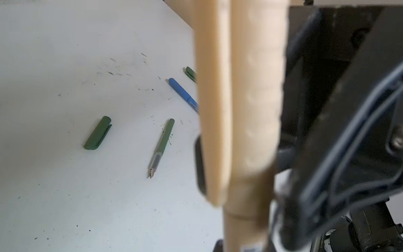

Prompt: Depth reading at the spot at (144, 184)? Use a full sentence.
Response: From the lens, the spot at (144, 184) is about 37.7 centimeters away.

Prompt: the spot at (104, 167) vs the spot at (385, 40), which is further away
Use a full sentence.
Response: Ranking the spot at (104, 167) and the spot at (385, 40) by depth, the farther comes out as the spot at (104, 167).

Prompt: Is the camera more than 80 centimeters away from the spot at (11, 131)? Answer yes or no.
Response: no

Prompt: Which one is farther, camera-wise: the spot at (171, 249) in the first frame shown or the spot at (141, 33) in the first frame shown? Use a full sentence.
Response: Of the spot at (171, 249) in the first frame shown and the spot at (141, 33) in the first frame shown, the one farther from the camera is the spot at (141, 33) in the first frame shown.

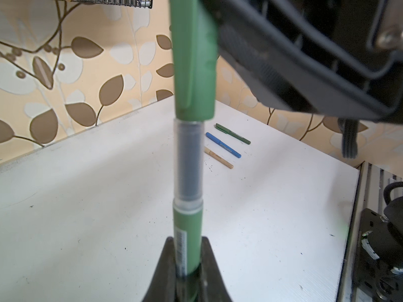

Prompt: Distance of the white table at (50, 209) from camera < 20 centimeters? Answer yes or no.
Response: no

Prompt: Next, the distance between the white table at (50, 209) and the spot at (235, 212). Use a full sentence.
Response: The white table at (50, 209) and the spot at (235, 212) sit about 40.6 centimeters from each other.

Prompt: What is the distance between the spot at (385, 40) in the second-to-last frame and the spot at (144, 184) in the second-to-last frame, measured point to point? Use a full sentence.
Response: The direct distance between the spot at (385, 40) in the second-to-last frame and the spot at (144, 184) in the second-to-last frame works out to 36.0 centimeters.

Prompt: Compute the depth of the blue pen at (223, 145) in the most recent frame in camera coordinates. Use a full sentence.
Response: Relative to the camera, the blue pen at (223, 145) in the most recent frame sits at a depth of 54.6 centimeters.

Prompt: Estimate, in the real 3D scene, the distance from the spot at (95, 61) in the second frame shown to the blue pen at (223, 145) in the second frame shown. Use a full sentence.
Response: The estimated distance from the blue pen at (223, 145) in the second frame shown to the spot at (95, 61) in the second frame shown is 46.1 centimeters.

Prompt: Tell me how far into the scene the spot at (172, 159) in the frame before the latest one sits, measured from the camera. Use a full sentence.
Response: The depth at the spot at (172, 159) in the frame before the latest one is 42.0 centimeters.

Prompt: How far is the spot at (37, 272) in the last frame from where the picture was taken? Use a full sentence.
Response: From where the picture was taken, the spot at (37, 272) in the last frame is about 26.2 centimeters away.

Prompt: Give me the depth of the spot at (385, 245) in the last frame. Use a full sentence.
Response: The distance from the camera to the spot at (385, 245) in the last frame is 34.1 centimeters.

